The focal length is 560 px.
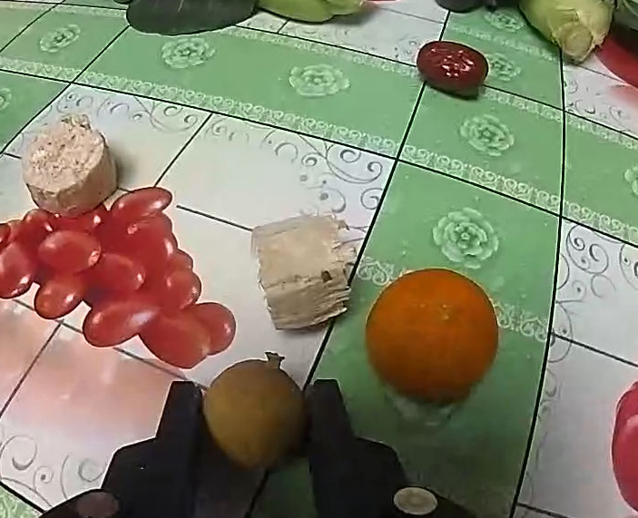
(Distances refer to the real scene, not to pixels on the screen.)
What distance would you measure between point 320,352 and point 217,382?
0.113ft

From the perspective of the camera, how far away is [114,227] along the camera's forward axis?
161mm

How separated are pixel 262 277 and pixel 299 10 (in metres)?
0.15

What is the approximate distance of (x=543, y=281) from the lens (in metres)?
0.16

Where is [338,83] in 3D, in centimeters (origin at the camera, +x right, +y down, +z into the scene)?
(0.9, -6.7, 20.9)

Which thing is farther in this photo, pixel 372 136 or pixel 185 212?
pixel 372 136

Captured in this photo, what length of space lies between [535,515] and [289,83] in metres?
0.17

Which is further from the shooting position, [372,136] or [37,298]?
[372,136]

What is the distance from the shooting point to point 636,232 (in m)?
0.17

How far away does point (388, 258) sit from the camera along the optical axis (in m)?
0.16

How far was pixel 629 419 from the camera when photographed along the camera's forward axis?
132 millimetres

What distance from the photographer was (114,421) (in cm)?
12.5

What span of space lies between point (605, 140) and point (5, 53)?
0.883 ft

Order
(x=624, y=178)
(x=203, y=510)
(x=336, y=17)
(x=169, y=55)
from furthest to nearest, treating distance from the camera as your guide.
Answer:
(x=336, y=17), (x=169, y=55), (x=624, y=178), (x=203, y=510)

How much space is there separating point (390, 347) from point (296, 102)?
11.0cm

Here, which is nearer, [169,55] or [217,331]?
[217,331]

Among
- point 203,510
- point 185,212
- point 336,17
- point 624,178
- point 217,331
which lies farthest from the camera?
point 336,17

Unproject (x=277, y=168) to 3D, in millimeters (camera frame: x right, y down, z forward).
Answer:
(-13, -29, 178)

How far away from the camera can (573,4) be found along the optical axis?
0.709 feet

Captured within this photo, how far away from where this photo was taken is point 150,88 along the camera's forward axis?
204mm

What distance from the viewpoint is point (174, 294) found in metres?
0.15

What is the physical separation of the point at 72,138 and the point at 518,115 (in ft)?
0.53

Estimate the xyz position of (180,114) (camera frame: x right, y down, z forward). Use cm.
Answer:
(-5.0, -5.3, 19.4)
